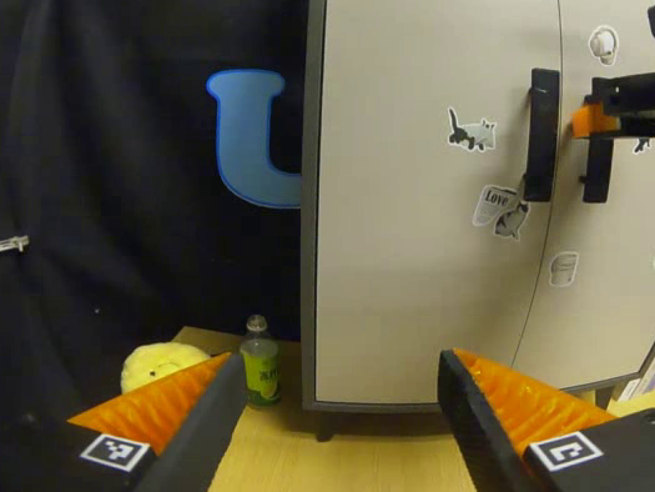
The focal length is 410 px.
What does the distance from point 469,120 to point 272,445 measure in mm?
606

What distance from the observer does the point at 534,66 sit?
33.5 cm

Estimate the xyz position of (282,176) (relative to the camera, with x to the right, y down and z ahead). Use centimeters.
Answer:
(-9.0, -15.4, 77.6)

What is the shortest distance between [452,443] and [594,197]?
0.494 m

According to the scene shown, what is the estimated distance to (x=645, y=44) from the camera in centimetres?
30.5

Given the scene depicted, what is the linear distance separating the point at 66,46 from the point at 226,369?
35.79 inches

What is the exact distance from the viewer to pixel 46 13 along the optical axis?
58.7 cm

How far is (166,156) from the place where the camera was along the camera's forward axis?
770 mm

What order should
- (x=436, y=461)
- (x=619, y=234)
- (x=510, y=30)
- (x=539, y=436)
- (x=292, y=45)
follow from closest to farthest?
(x=539, y=436)
(x=510, y=30)
(x=619, y=234)
(x=436, y=461)
(x=292, y=45)

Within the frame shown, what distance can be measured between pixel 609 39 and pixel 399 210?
1.109 feet

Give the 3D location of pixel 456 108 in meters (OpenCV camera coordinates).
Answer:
(0.130, -0.153, 0.361)

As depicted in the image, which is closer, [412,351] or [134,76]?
[412,351]

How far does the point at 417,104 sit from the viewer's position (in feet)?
1.189

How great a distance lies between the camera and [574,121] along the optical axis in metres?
0.346

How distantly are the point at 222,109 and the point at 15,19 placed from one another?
22.46 inches

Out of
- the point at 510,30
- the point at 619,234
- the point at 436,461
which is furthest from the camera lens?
the point at 436,461

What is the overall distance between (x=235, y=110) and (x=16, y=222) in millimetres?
607

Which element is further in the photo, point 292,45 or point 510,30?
point 292,45

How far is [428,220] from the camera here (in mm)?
411

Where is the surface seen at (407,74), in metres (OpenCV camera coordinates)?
(0.079, -0.189, 0.351)

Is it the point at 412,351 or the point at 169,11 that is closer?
the point at 412,351

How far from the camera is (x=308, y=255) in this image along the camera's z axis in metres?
0.434

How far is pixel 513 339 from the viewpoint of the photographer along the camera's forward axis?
0.471 meters
